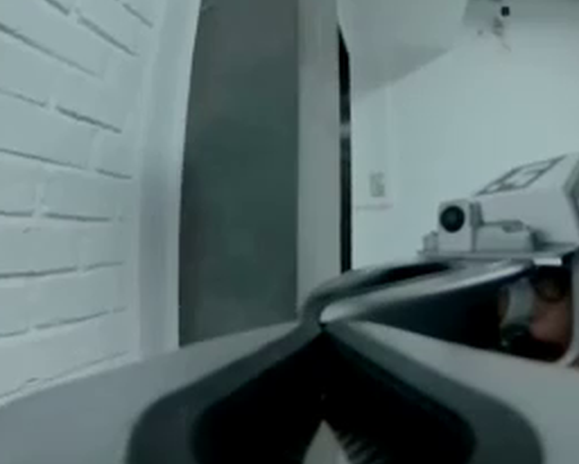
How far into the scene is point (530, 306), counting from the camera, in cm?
Depth: 14.5 centimeters.
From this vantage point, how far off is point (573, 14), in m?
Point (573, 14) sits about 2.147 meters away.
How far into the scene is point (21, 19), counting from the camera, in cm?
The camera is 26.9 centimeters from point (21, 19).
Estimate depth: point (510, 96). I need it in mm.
About 2427 millimeters from the camera.
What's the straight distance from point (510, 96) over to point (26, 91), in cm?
That's roughly 319.5 centimeters.
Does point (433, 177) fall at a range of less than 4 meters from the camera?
yes
